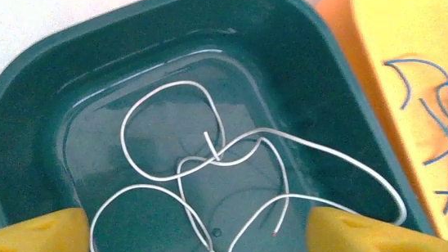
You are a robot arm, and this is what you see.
Give the end-effector-frame move to the dark teal bin at (x=241, y=36), all three parts. Report lengths in cm. Answer in a sentence.
Answer: Travel 2.7 cm right, 2.7 cm up and 11.8 cm forward.
Which way must you shift to be aligned with the orange bin at (x=388, y=11): left or right? Tell me briefly.
Answer: Right for the orange bin at (x=388, y=11).
gripper pushed 23 cm where it points... still short of the orange bin at (x=388, y=11)?
Answer: no
